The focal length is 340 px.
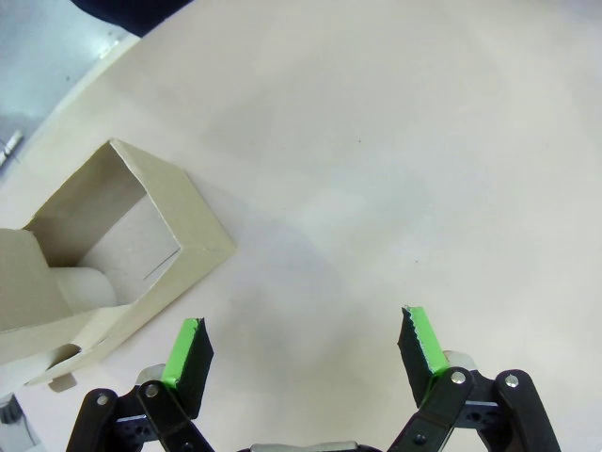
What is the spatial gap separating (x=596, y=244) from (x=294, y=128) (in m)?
0.268

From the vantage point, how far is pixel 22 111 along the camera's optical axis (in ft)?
4.524

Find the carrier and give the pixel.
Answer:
[141, 302]

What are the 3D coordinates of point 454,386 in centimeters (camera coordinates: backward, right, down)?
(-8.5, 4.4, 4.5)

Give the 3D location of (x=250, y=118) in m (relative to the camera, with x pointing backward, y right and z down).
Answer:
(-0.252, -0.039, -0.087)

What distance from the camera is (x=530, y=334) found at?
0.212 meters

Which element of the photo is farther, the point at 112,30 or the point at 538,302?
the point at 112,30

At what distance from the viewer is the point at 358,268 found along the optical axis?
23.4 centimetres

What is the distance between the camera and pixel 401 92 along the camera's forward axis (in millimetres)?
237

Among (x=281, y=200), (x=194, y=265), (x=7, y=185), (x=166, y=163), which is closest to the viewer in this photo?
(x=194, y=265)

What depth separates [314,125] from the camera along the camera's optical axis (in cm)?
24.5

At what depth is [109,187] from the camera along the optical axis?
0.687ft

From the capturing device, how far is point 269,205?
0.245m

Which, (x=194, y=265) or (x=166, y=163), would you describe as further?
(x=166, y=163)

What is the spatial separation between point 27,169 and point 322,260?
0.327 m

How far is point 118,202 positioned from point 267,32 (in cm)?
18.5

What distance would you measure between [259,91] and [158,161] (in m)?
0.098

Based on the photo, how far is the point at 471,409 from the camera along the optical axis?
0.083 metres
